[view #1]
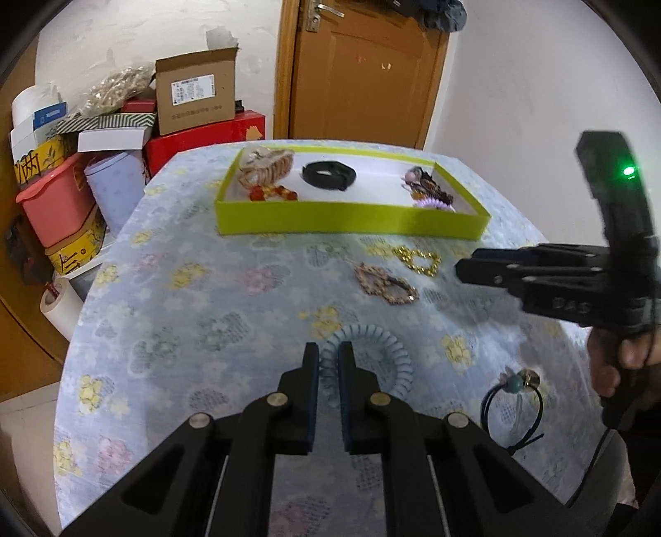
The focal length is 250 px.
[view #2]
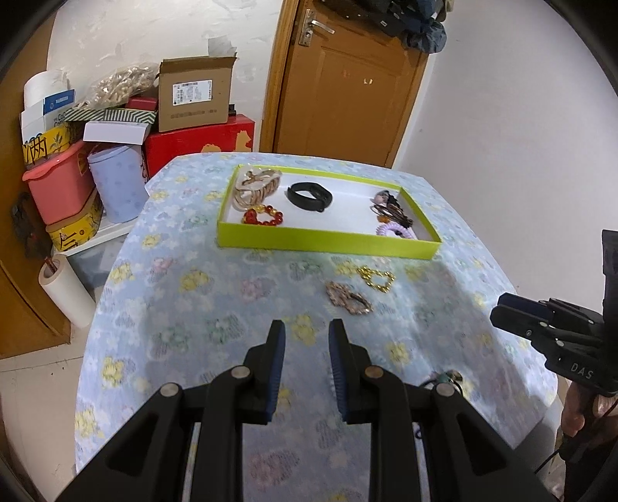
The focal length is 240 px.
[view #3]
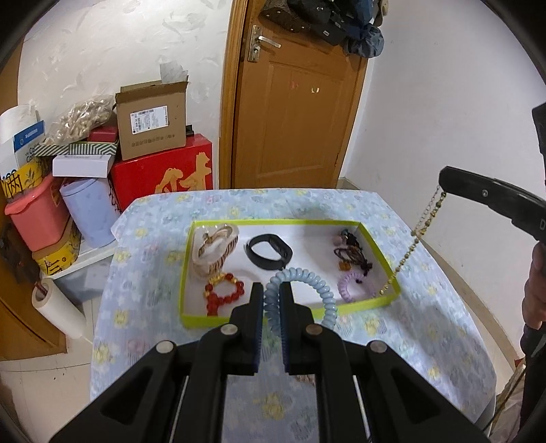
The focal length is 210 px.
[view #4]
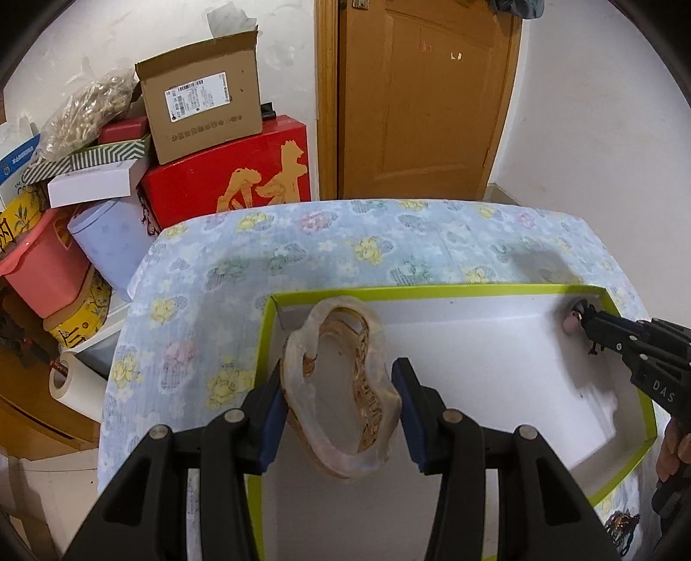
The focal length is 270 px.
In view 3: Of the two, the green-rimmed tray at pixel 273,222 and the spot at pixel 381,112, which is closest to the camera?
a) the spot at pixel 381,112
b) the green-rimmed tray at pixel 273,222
b
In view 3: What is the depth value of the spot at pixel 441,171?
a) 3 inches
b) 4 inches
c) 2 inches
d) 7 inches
b
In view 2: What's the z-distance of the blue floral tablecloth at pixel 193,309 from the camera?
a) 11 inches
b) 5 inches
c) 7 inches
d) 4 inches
c
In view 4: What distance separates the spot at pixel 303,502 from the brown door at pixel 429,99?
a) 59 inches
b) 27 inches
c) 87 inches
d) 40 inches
d
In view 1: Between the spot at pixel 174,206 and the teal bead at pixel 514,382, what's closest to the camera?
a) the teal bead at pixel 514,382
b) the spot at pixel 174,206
a
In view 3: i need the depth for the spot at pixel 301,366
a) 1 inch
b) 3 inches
b
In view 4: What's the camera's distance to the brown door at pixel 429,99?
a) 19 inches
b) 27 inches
b
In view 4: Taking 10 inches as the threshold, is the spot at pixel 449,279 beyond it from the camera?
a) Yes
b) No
b
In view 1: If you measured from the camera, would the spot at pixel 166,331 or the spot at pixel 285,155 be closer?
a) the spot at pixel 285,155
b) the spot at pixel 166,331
b
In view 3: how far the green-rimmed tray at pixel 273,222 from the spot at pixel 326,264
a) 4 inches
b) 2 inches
a
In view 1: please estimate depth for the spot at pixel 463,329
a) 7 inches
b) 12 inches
a
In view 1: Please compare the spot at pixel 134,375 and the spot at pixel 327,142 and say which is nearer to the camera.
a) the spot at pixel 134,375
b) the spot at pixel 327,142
a
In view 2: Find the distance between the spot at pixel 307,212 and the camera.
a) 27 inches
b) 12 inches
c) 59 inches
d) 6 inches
b
